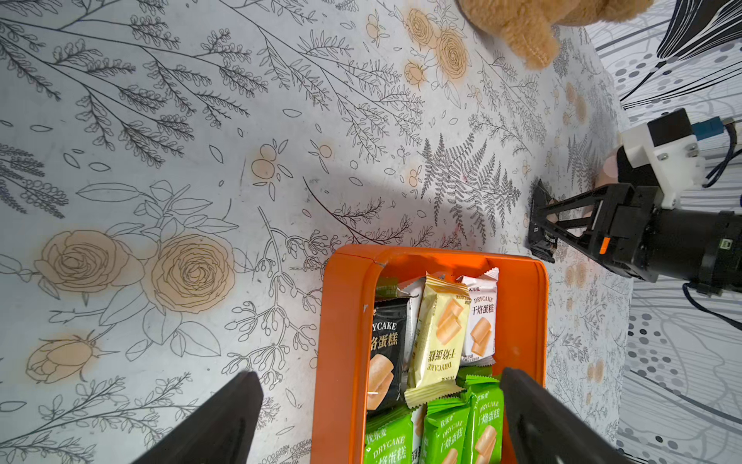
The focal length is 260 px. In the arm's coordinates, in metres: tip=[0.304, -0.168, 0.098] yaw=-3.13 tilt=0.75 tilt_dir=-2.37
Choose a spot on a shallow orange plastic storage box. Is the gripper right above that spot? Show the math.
Shallow orange plastic storage box: at (524, 314)
Spot straight below the gripper: (297, 318)
Error right in the picture ≈ 0.198 m
Error up in the picture ≈ -0.018 m
Picture right, in the arm's axes = (cos(yaw), sin(yaw)) = (cos(-3.13), sin(-3.13)) = (-1.000, -0.012)
Picture up, in the arm's axes = (-sin(yaw), cos(yaw)) = (0.012, -1.000)
Move = error right × picture right + error up × picture up = 0.198 × (-1.000, -0.012) + (-0.018) × (0.012, -1.000) = (-0.198, 0.016) m
Goal = tip + move = (0.304, -0.168) + (-0.198, 0.016) = (0.106, -0.152) m
Length of the move = √((-0.198)² + 0.016²) = 0.199 m
Lined up (within 0.02 m)? 0.199 ≥ 0.02, so no
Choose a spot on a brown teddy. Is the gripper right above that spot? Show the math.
Brown teddy: at (516, 20)
Spot straight below the gripper: (297, 318)
Error right in the picture ≈ 0.163 m
Error up in the picture ≈ 0.217 m
Picture right, in the arm's axes = (cos(yaw), sin(yaw)) = (cos(-3.13), sin(-3.13)) = (-1.000, -0.012)
Picture up, in the arm's axes = (-sin(yaw), cos(yaw)) = (0.012, -1.000)
Move = error right × picture right + error up × picture up = 0.163 × (-1.000, -0.012) + 0.217 × (0.012, -1.000) = (-0.160, -0.219) m
Goal = tip + move = (0.304, -0.168) + (-0.160, -0.219) = (0.144, -0.387) m
Length of the move = √((-0.160)² + (-0.219)²) = 0.271 m
Lined up (within 0.02 m)? 0.271 ≥ 0.02, so no
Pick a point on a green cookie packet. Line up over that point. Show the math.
Green cookie packet: at (483, 395)
Spot straight below the gripper: (297, 318)
Error right in the picture ≈ 0.146 m
Error up in the picture ≈ -0.075 m
Picture right, in the arm's axes = (cos(yaw), sin(yaw)) = (cos(-3.13), sin(-3.13)) = (-1.000, -0.012)
Picture up, in the arm's axes = (-sin(yaw), cos(yaw)) = (0.012, -1.000)
Move = error right × picture right + error up × picture up = 0.146 × (-1.000, -0.012) + (-0.075) × (0.012, -1.000) = (-0.147, 0.073) m
Goal = tip + move = (0.304, -0.168) + (-0.147, 0.073) = (0.157, -0.095) m
Length of the move = √((-0.147)² + 0.073²) = 0.164 m
Lined up before moving (within 0.02 m)? 0.164 ≥ 0.02, so no
